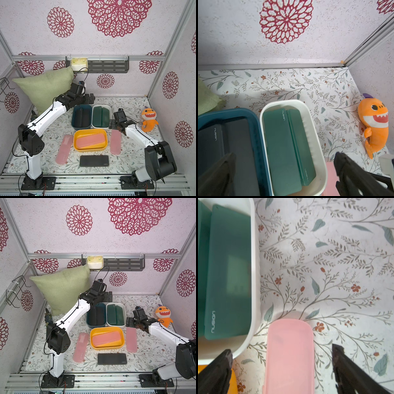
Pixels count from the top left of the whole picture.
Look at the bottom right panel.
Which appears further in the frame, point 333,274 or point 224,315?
point 333,274

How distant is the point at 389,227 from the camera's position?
0.229 meters

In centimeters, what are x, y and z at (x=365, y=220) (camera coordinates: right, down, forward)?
(13.4, -13.8, 23.0)

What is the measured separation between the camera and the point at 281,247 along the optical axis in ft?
0.708

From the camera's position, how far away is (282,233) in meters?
0.220

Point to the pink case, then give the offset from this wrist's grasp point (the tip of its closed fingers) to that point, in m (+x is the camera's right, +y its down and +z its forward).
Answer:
(289,361), offset (0.001, 0.053, 0.090)

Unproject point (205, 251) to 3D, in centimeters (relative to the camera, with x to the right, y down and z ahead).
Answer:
(-13.8, -6.4, 14.8)

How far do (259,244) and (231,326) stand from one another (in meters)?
0.157

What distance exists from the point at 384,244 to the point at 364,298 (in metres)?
0.104

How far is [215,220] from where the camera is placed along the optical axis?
0.155 metres

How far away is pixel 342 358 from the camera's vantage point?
0.091 m

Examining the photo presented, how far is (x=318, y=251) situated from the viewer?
21.8 centimetres

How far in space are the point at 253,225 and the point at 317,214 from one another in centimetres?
14.6

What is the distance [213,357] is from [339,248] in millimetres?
262

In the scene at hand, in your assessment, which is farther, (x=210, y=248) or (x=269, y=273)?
(x=269, y=273)

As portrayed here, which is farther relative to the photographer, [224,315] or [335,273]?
[335,273]

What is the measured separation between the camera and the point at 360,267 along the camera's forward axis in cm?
21.7

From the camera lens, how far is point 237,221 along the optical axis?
0.174 metres
